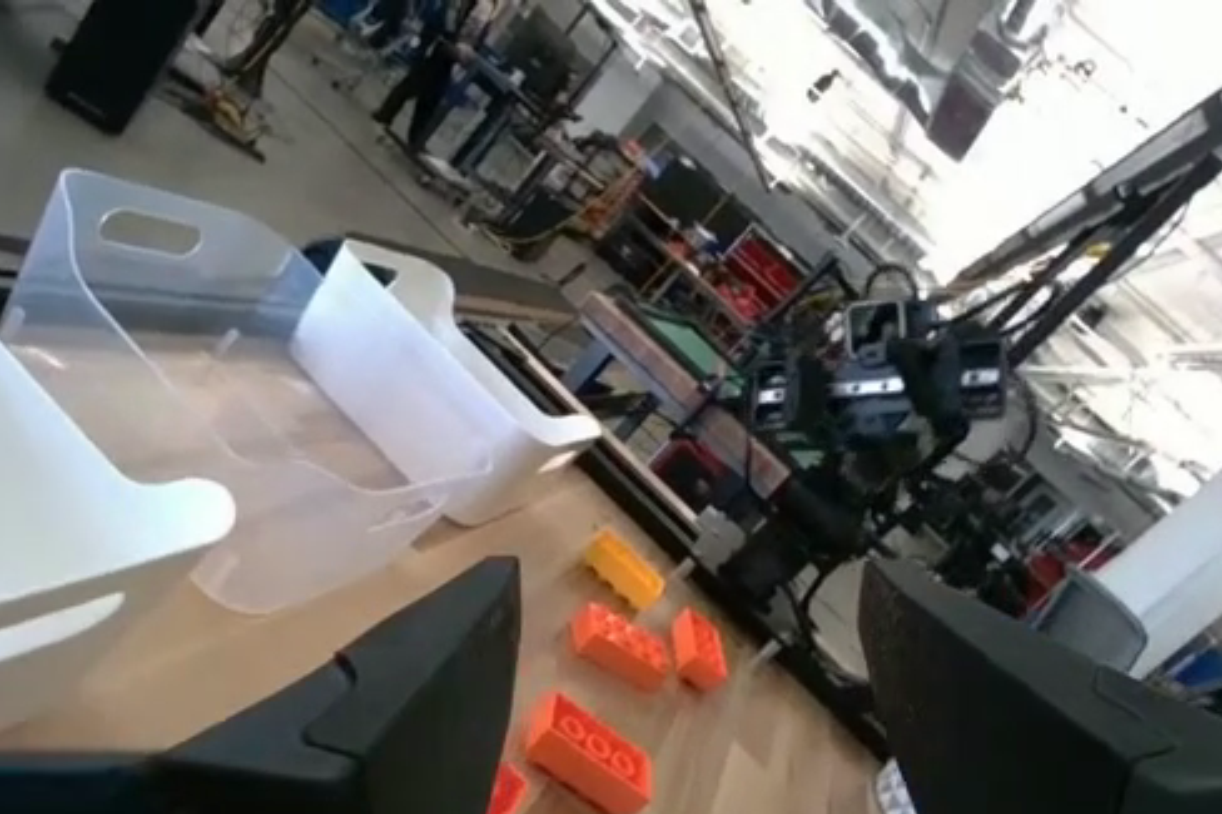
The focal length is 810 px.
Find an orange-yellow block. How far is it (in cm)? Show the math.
Location: (589, 760)
Edges: (533, 720), (649, 795)
Apparent size = √((649 − 533)² + (795 − 720)²) = 138 px
Real size ≈ 6.7 cm
Depth = focal length × real size ÷ apparent size = 810 × 6.7 ÷ 138 = 39.3 cm
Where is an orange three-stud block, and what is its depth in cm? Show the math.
Location: (612, 639)
Edges: (573, 619), (664, 672)
Apparent size = √((664 − 573)² + (672 − 619)²) = 105 px
Real size ≈ 6.6 cm
Depth = focal length × real size ÷ apparent size = 810 × 6.6 ÷ 105 = 50.9 cm
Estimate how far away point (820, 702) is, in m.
0.74
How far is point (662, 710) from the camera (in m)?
0.52
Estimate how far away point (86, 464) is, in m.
0.25
